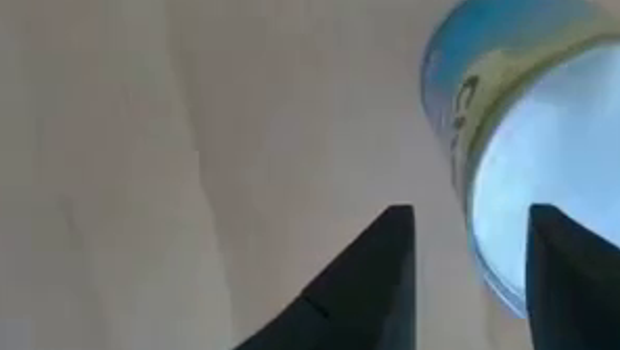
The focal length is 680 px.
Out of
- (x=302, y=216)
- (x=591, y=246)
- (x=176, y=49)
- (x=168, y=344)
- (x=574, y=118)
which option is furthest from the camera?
(x=168, y=344)

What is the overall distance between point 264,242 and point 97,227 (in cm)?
5.8

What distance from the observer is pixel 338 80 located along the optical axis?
0.751 feet

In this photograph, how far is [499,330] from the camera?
263 millimetres

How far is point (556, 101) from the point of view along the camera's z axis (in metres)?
0.133

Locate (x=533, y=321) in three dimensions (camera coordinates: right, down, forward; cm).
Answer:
(3.3, 2.1, 9.9)

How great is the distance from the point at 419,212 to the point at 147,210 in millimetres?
96

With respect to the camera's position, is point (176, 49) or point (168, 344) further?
point (168, 344)

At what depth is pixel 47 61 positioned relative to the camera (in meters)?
0.231

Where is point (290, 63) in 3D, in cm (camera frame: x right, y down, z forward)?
(-0.6, -3.7, 22.7)

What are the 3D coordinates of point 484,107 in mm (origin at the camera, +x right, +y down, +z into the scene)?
(39, -15, 148)

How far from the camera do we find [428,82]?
21.2 centimetres

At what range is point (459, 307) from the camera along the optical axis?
0.853ft

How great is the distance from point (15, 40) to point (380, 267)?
185mm

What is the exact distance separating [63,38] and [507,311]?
18.4 centimetres

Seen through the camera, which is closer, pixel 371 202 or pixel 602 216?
pixel 602 216

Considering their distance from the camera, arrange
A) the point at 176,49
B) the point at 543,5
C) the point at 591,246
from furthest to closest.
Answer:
the point at 176,49 → the point at 543,5 → the point at 591,246

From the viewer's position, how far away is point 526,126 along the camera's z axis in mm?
135

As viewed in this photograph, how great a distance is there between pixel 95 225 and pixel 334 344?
202mm

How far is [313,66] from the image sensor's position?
8.95 inches

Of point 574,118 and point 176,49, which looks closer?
point 574,118

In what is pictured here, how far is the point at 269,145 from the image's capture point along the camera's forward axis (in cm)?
23.9
